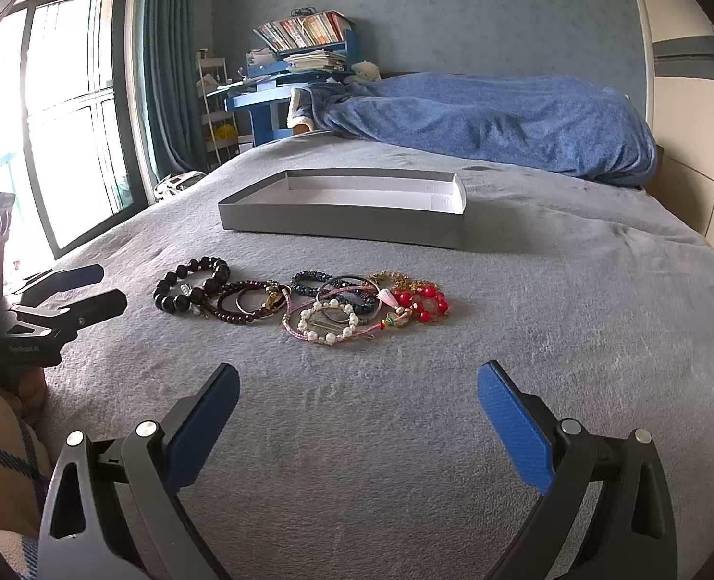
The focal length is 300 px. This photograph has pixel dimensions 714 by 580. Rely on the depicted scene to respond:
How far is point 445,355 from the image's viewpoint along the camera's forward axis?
17.3 cm

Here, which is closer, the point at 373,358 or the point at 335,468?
the point at 335,468

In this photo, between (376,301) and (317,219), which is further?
(317,219)

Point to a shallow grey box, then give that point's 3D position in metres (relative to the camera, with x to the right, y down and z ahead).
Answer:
(340, 218), at (-0.017, -0.073, 0.298)

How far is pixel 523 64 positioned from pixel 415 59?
0.655 meters

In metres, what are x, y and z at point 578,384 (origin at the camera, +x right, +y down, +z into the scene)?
(0.136, 0.059, 0.138)

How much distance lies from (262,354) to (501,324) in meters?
0.163

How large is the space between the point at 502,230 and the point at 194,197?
0.525 metres

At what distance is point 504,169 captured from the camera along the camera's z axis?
0.641 meters

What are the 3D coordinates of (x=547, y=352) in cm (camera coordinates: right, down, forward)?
(12.6, 4.2, 16.4)

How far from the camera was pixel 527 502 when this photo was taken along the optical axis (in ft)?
0.293

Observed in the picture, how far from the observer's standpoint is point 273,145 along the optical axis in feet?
2.582

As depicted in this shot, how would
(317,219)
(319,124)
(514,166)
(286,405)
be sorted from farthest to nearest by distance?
(319,124), (514,166), (317,219), (286,405)

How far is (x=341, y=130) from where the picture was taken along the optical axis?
998mm

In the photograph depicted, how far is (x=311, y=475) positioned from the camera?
11.3cm

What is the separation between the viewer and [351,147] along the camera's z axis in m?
0.863

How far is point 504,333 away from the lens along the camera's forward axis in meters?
0.184

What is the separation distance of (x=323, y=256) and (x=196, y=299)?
0.414 ft
